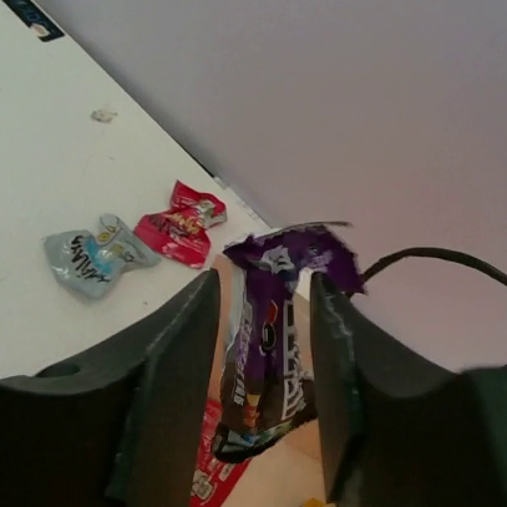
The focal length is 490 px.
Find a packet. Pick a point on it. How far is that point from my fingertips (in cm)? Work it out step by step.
Where the fingertips would meet: pixel (263, 283), depth ≈ 14.9 cm
Packet: pixel (86, 262), depth ≈ 49.7 cm
Forward = object depth - fingertip depth = 49.7 - 14.9 = 34.8 cm
Right of the fingertips ≈ -19.6 cm
Down from the fingertips ≈ 1.8 cm
Total distance = √(forward² + right² + down²) = √(34.8² + (-19.6)² + 1.8²) = 40.0 cm
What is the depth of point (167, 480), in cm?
9.0
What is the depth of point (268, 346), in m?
0.150
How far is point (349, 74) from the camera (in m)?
0.411
